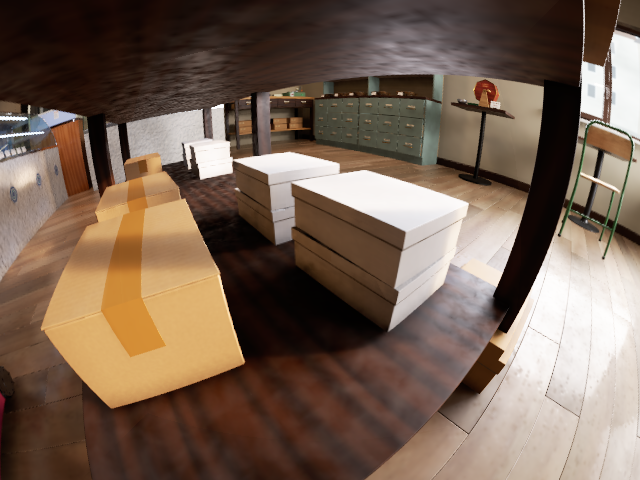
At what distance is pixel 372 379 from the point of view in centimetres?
30.2

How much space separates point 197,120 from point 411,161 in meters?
2.74

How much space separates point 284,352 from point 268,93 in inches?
43.54

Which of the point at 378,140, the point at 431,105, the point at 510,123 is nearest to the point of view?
the point at 510,123

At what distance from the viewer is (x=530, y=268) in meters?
0.36

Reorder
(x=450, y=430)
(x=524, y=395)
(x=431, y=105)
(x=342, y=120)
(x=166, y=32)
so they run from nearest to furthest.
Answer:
(x=166, y=32) < (x=450, y=430) < (x=524, y=395) < (x=431, y=105) < (x=342, y=120)

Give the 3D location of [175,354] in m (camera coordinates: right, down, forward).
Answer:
(-0.169, 0.134, 0.247)

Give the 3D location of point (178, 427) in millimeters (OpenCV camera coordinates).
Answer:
(-171, 227, 218)

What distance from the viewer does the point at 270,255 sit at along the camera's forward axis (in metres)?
0.58

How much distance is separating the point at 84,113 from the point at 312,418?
1017 mm

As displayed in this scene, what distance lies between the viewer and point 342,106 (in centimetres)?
357.0

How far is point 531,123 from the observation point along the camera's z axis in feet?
6.22

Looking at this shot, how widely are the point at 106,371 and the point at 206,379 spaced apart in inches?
5.41

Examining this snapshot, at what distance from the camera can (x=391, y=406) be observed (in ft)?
0.86

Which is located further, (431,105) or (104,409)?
(431,105)

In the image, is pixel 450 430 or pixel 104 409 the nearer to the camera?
pixel 104 409

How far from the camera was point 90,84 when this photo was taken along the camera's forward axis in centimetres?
26.7

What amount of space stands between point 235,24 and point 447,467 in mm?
774

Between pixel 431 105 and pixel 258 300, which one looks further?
pixel 431 105

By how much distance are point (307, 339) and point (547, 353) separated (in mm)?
743

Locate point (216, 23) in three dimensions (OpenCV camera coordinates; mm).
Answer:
(-116, -242, 197)

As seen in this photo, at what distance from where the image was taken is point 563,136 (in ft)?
0.82

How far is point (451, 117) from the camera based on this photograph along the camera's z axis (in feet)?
8.81
